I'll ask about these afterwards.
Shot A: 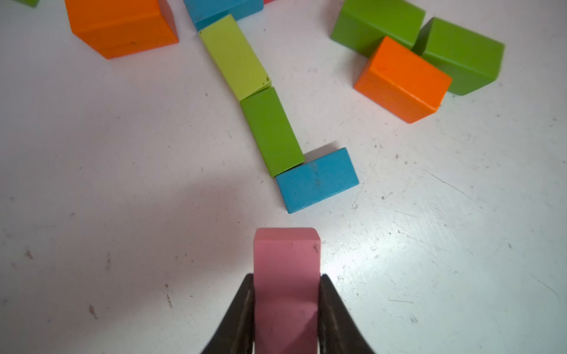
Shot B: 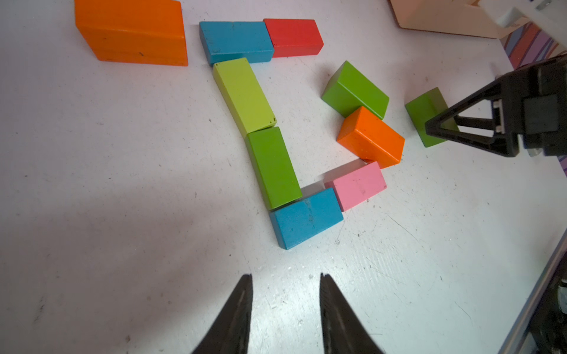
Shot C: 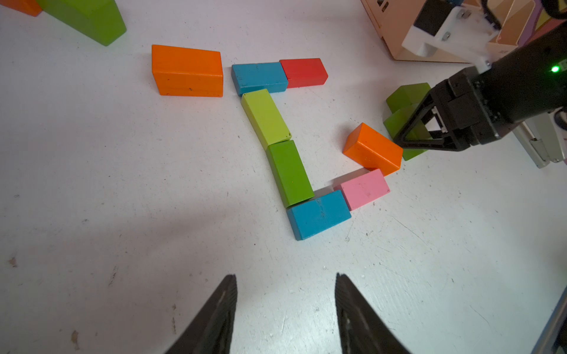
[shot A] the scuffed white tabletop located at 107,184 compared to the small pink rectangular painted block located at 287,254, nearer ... the small pink rectangular painted block
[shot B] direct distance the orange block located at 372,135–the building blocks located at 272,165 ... 0.100 m
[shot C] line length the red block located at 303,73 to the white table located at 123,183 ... 0.215 m
